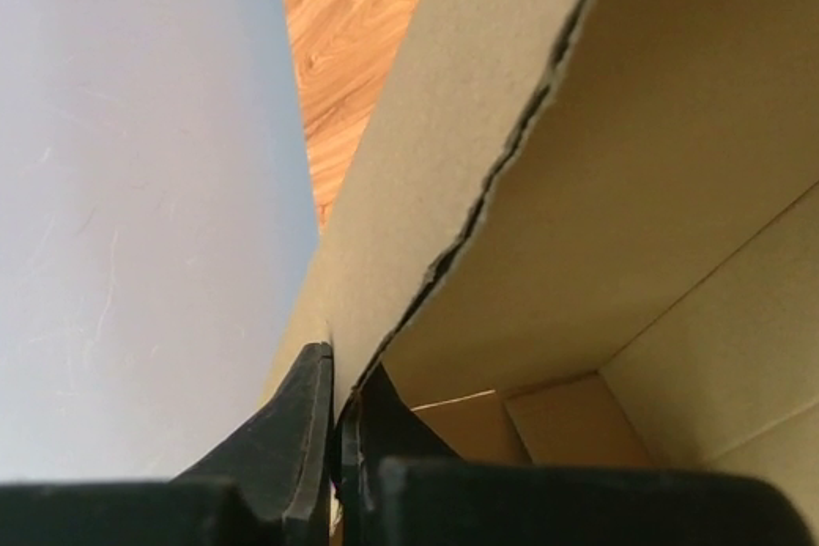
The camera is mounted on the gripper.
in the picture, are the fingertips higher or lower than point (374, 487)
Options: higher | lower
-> higher
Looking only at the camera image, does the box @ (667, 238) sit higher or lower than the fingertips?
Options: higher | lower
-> higher
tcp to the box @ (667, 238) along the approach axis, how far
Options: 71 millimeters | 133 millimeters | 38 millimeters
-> 71 millimeters
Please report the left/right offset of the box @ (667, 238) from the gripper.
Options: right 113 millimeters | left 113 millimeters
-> right 113 millimeters
